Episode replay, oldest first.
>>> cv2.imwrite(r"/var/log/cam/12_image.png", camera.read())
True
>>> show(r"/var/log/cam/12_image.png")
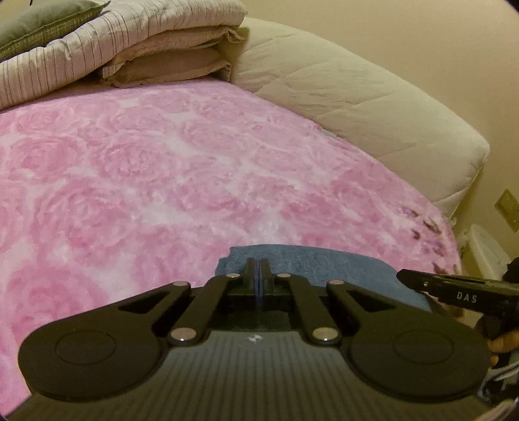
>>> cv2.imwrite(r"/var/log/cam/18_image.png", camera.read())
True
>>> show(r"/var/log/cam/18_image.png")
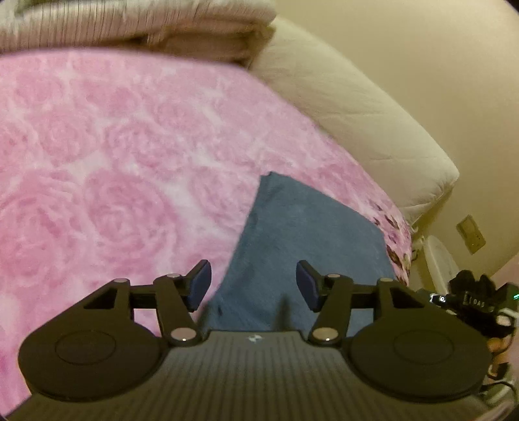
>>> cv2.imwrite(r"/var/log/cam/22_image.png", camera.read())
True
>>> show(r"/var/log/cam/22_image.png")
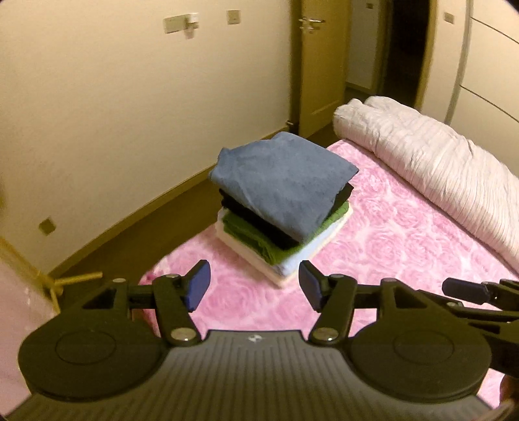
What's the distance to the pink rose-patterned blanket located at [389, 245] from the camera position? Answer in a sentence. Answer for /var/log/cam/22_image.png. Along the camera's viewing axis, the pink rose-patterned blanket located at [389, 245] is 60.3 centimetres out.
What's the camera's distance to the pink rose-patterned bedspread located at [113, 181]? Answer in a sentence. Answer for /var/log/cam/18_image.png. The camera's distance to the pink rose-patterned bedspread located at [113, 181] comes out to 20.9 centimetres.
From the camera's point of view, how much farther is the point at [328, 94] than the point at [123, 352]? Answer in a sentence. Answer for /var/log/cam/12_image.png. Behind the point at [123, 352], at a greater camera distance, sits the point at [328, 94], by 52.0 centimetres.
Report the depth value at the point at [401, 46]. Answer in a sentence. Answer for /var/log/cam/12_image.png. The camera depth at the point at [401, 46] is 51.7 centimetres.
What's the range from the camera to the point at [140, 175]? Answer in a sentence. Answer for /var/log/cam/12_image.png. Looking through the camera, the point at [140, 175] is about 24.3 centimetres away.
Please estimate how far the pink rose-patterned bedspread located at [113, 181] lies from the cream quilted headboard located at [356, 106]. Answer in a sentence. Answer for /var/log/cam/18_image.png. The vector from the pink rose-patterned bedspread located at [113, 181] to the cream quilted headboard located at [356, 106] has a length of 70.8 centimetres.
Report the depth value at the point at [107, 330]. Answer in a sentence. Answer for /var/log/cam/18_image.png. The z-distance from the camera to the point at [107, 330] is 5.4 centimetres.
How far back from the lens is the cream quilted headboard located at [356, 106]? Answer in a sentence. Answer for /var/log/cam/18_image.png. Measured from the camera, the cream quilted headboard located at [356, 106] is 66.3 centimetres away.
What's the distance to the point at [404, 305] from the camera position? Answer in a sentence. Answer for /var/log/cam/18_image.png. The distance from the camera to the point at [404, 305] is 7.2 centimetres.
